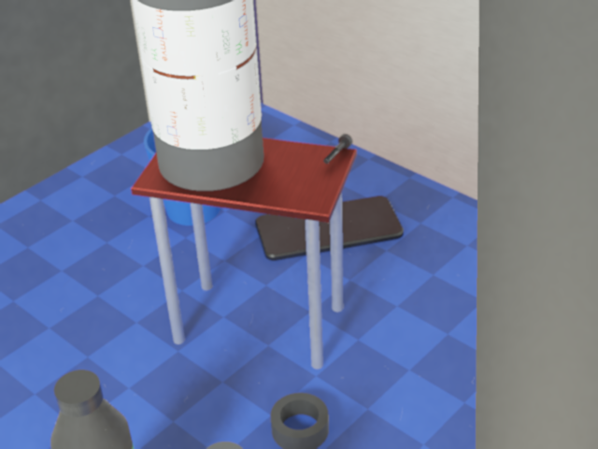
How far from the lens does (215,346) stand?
2.887ft

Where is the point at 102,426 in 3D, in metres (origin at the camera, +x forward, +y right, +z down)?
(0.638, -0.131, 0.134)

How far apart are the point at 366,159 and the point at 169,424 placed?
42.7 cm

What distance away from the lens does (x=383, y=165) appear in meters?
1.097

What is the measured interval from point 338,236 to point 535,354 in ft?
1.824

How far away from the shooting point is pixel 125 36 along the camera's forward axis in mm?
1342

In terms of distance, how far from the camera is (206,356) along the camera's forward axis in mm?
870

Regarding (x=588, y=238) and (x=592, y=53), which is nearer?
(x=592, y=53)

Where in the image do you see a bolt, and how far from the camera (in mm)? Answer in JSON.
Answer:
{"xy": [344, 143], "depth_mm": 800}

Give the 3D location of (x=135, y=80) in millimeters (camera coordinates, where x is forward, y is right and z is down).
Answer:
(1389, -237, -208)

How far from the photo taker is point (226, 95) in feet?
2.365

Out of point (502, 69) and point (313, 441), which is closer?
point (502, 69)

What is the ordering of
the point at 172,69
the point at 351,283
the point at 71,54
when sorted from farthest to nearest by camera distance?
the point at 71,54, the point at 351,283, the point at 172,69

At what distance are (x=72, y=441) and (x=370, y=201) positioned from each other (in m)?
0.486

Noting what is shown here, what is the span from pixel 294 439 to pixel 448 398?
0.465 feet

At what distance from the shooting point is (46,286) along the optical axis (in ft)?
3.131

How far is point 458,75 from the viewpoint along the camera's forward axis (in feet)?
9.956

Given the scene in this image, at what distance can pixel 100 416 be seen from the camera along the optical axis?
637mm
